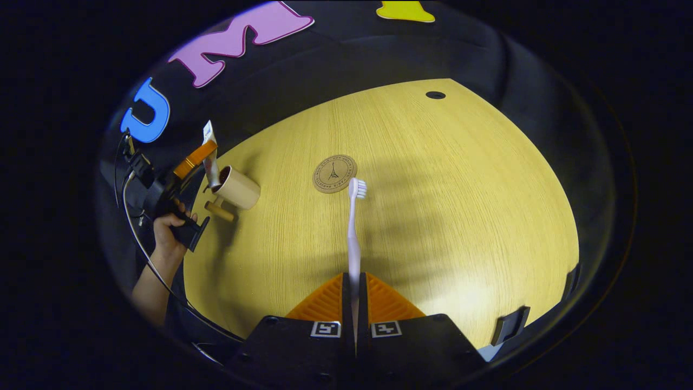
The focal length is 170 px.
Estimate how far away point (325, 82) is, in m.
0.394
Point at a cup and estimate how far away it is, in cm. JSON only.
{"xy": [239, 190], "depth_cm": 31.7}
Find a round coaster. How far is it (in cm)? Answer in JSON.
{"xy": [333, 174], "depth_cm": 32.5}
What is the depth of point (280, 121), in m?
0.524
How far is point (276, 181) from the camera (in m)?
0.374
